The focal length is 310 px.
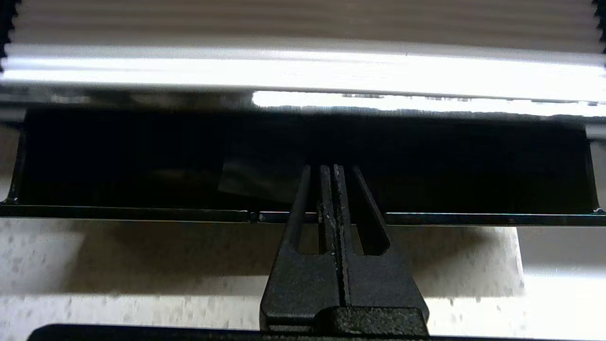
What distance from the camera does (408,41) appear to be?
11.4 cm

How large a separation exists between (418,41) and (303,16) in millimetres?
44

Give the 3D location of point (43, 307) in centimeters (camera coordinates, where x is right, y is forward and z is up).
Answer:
(-12.0, 14.0, -6.1)

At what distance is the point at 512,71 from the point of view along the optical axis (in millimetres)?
113

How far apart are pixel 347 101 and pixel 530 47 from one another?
7.7cm

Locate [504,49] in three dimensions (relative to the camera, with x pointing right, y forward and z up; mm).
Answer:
(76, 115, 48)

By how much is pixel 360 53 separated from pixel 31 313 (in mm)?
183

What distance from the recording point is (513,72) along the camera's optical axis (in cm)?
11.2

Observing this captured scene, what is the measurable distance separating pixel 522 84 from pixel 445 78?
0.097ft

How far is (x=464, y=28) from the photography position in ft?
0.382

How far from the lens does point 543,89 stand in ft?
0.366

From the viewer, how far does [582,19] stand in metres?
0.120

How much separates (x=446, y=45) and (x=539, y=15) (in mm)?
43

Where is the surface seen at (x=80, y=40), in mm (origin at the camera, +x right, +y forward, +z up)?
(-78, 106, 47)

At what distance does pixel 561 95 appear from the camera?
11.2 cm

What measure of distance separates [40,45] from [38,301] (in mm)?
114

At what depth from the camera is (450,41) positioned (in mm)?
117

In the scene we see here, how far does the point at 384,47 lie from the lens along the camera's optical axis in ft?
0.369
